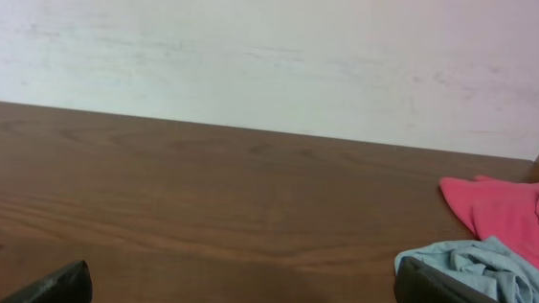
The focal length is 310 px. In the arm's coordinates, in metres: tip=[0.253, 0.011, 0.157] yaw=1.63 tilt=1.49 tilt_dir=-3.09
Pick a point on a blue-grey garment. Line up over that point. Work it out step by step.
Blue-grey garment: pixel (480, 263)
Spot straight below the gripper: below the image
Error right in the image ≈ 0.235 m
Error up in the image ≈ 0.148 m
Image right, in the arm's axes = (cos(yaw), sin(yaw)) = (cos(1.63), sin(1.63)) = (-0.059, 0.998)
Image up, in the arm's axes = (-sin(yaw), cos(yaw)) = (-0.998, -0.059)
Move = error right × image right + error up × image up = 0.235 × (-0.059, 0.998) + 0.148 × (-0.998, -0.059) = (-0.162, 0.226) m
Goal = tip + move = (0.253, 0.011) + (-0.162, 0.226) = (0.091, 0.237) m
Length of the move = √((-0.162)² + 0.226²) = 0.278 m
Lined up already (within 0.02 m)? 0.278 ≥ 0.02, so no
